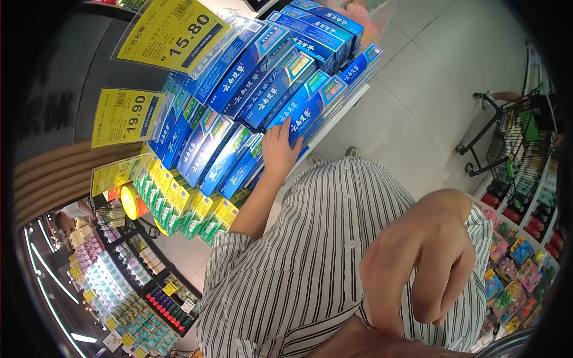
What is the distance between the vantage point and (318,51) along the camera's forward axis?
13.26 inches

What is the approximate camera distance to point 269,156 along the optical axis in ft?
1.36

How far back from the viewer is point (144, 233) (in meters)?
1.90

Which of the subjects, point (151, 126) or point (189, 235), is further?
point (189, 235)

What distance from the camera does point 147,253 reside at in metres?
2.03

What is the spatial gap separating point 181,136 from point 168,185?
15.8 cm

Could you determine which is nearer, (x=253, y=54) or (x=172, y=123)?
(x=253, y=54)

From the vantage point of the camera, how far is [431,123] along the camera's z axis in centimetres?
107.7

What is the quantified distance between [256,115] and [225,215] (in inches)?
12.77

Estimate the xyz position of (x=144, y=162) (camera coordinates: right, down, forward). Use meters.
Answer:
(-0.479, -0.081, 0.440)

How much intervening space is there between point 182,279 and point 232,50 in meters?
2.85

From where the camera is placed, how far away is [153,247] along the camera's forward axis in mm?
2010

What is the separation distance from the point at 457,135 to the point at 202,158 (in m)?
1.75

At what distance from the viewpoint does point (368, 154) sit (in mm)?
1265

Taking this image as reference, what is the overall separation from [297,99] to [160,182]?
0.47m

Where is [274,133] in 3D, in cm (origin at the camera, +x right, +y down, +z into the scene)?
(-4.3, -12.3, 40.9)

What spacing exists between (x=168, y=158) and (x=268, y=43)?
0.39 metres

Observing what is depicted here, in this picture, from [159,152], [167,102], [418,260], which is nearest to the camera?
[418,260]

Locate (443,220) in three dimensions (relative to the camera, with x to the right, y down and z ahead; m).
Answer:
(0.101, 0.022, 0.091)

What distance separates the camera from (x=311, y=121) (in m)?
0.41

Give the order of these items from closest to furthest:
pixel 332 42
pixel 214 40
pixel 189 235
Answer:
pixel 214 40 → pixel 332 42 → pixel 189 235

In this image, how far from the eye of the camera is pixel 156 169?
17.40 inches
